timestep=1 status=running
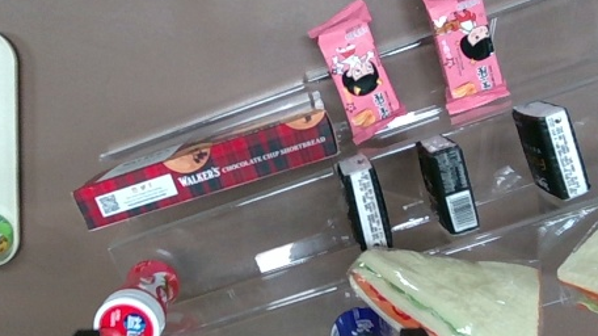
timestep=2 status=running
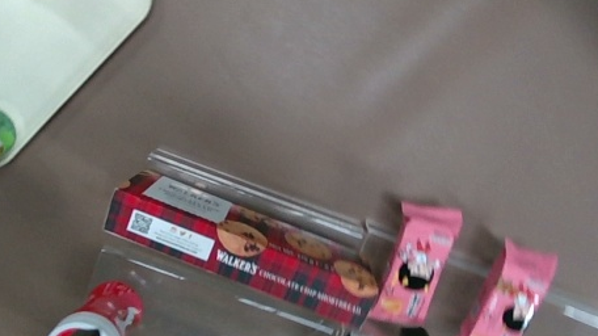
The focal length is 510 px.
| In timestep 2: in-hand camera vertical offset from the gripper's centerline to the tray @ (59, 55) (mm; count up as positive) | 112 |
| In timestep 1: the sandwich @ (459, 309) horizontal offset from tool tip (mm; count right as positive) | 129 |
